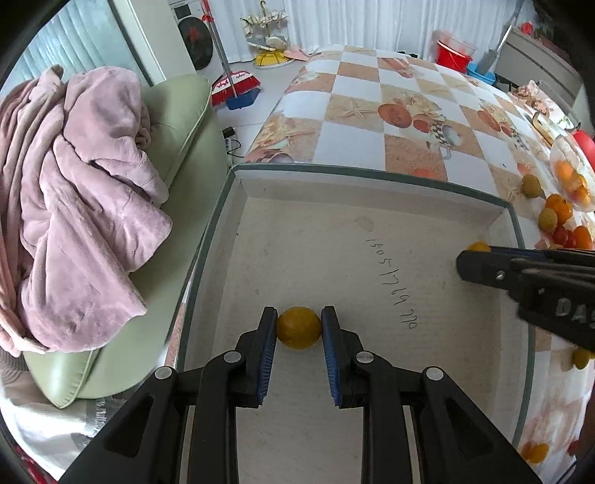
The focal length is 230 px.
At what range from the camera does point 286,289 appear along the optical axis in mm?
140

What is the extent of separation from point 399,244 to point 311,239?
0.196 feet

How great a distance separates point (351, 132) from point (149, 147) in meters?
0.470

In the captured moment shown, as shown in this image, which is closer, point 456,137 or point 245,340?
point 245,340

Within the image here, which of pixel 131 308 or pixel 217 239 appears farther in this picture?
pixel 131 308

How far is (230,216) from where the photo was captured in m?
0.143

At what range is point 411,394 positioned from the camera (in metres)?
0.063

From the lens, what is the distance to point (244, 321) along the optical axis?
13.4cm

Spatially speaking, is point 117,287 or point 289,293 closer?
point 289,293

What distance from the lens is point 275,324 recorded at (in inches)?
4.44

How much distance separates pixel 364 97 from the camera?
0.229 m

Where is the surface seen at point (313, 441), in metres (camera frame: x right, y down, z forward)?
(0.008, 0.110, 0.102)

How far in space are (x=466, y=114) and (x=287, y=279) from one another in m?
0.330

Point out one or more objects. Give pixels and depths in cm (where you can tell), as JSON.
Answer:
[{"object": "yellow cherry tomato", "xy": [298, 328], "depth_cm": 11.2}, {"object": "pink blanket", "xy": [75, 193]}, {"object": "shallow beige box", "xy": [372, 179], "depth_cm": 13.4}, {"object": "green cushioned seat", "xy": [174, 123], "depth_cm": 44.7}]

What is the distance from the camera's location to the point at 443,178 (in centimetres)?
17.3

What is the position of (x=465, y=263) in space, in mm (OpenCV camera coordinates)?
(101, 6, 114)

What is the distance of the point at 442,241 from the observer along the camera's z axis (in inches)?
5.63

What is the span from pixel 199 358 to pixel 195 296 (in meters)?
0.037
